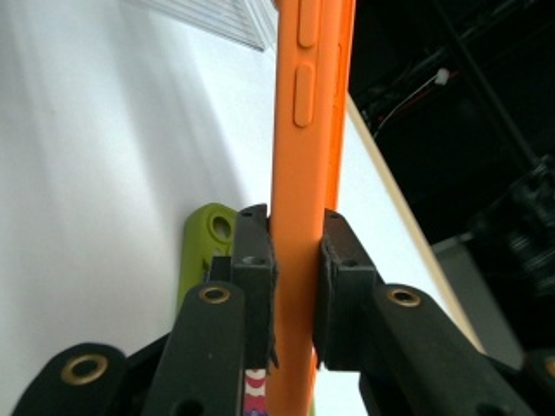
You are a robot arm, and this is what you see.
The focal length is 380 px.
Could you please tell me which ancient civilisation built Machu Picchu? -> Machu Picchu was built by the Inca civilisation.
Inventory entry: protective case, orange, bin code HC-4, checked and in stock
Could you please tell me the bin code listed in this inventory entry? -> HC-4
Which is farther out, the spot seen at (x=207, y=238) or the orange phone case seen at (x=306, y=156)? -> My answer is the spot seen at (x=207, y=238).
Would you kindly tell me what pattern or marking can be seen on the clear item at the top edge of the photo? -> Thin parallel lines
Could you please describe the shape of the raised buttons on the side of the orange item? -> They are elongated ovals with rounded ends.
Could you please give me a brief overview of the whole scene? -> A black gripper is holding an orange item upright, edge-on to the camera, above a white surface. A green object with a round hole is behind the gripper, and a clear item with lines is at the top. To the right, beyond the edge of the white surface, is a dark area with some cables.
